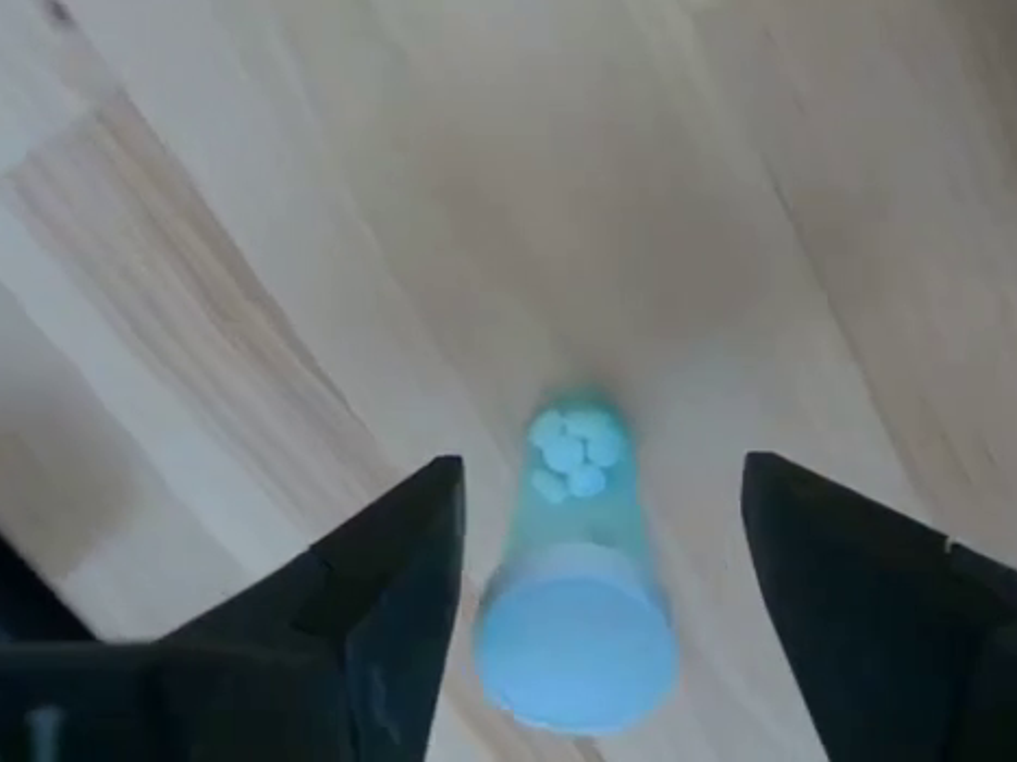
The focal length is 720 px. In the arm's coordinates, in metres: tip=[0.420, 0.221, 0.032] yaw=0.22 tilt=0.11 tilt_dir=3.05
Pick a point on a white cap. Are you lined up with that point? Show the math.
White cap: pixel (576, 645)
Going straight down, the gripper lands at: (618, 493)
Error right in the image ~ -0.004 m
Error up in the image ~ -0.009 m
Image right, in the arm's axes = (cos(yaw), sin(yaw)) = (cos(0.22), sin(0.22)) = (0.976, 0.218)
Image up, in the arm's axes = (-sin(yaw), cos(yaw)) = (-0.218, 0.976)
Move = error right * image right + error up * image up = -0.004 * (0.976, 0.218) + (-0.009) * (-0.218, 0.976) = (-0.002, -0.010) m
New position = tip + move = (0.420, 0.221) + (-0.002, -0.010) = (0.418, 0.211) m
Length of the move = sqrt((-0.002)**2 + (-0.010)**2) = 0.010 m
Lined up (within 0.02 m)? 0.010 < 0.02, so yes
